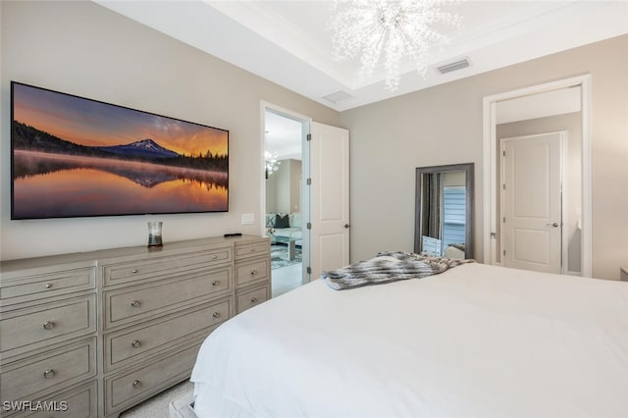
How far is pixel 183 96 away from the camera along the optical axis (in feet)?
7.75

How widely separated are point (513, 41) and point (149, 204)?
340 centimetres

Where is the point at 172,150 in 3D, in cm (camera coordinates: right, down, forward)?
(-118, -49, 221)

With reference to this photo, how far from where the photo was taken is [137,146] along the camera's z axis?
2006 millimetres

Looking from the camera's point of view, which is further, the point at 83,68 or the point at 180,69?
the point at 180,69

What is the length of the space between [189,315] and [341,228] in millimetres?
2447

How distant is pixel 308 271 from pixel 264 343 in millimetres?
2613

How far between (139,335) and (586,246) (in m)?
3.68

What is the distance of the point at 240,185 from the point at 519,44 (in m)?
2.95

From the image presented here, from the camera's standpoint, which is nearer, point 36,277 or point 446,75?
point 36,277

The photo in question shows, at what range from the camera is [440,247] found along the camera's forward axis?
3197 millimetres

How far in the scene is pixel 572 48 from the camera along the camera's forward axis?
246 centimetres

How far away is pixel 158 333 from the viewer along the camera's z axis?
1798mm

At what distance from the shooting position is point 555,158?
4160 mm

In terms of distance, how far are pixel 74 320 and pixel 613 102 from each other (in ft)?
14.1

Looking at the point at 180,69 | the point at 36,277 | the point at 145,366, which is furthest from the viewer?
the point at 180,69

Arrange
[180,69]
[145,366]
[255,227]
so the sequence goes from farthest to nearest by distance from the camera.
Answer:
[255,227], [180,69], [145,366]

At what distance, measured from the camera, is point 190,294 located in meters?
1.96

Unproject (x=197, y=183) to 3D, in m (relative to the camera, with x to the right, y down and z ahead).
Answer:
(-1.04, -0.22, 2.39)

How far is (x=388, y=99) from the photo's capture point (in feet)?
11.9

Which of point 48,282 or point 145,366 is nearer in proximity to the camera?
point 48,282

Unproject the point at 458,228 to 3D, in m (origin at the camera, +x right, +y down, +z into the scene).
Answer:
(1.68, 0.22, 3.09)

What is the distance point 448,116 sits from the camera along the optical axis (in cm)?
315
